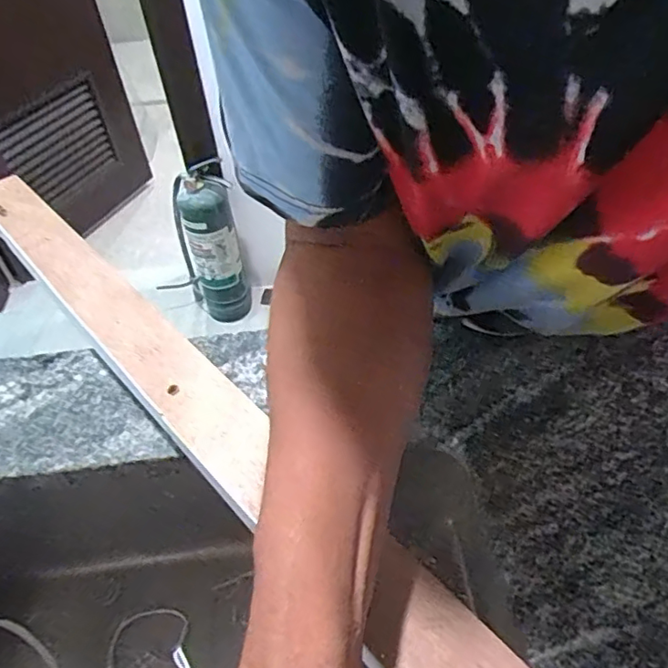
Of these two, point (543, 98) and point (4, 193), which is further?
point (4, 193)

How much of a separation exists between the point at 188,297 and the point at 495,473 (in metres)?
1.499

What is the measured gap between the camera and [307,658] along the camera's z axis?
0.643 ft

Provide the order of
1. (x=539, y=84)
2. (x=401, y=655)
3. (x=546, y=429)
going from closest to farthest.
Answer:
(x=539, y=84) < (x=401, y=655) < (x=546, y=429)

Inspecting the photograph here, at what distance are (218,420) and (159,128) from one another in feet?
8.223

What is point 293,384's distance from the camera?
279mm

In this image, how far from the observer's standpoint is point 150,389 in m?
0.370

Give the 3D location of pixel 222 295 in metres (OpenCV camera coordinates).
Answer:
(-0.347, -0.121, 1.762)

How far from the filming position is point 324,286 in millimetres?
292

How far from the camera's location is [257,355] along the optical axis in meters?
0.404

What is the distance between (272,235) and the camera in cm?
194.4

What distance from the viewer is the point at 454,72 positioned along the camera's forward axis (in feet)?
0.689

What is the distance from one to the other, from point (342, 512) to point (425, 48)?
18.3 centimetres

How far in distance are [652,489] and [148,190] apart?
2.225 m

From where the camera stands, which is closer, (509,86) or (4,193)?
(509,86)

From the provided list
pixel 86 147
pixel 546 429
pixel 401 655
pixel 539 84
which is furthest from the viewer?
pixel 86 147

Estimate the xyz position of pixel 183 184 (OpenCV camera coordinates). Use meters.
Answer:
(-0.366, -0.365, 1.379)

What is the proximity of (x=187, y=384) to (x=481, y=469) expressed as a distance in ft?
0.631

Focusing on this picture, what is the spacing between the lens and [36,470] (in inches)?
13.85

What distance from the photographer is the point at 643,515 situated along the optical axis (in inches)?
12.26

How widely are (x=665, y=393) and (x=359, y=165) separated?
0.254 m

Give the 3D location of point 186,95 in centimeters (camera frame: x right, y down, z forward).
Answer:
(-35.6, -57.7, 135.9)

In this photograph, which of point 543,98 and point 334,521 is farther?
point 334,521
